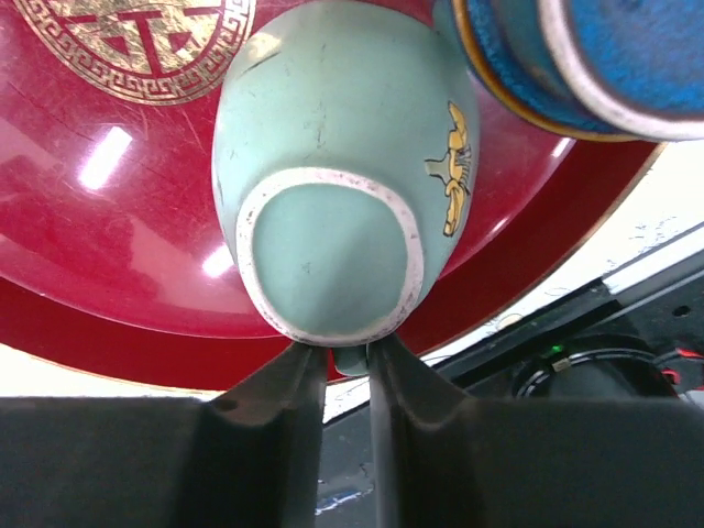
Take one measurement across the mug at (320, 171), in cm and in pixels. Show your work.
True size ≈ 6.2 cm
Endpoints: (213, 161), (472, 187)
Size in the image = √((472 − 213)² + (187 − 161)²) = 260 px
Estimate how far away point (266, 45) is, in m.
0.094
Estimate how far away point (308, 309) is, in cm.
10.0
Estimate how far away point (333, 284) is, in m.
0.096
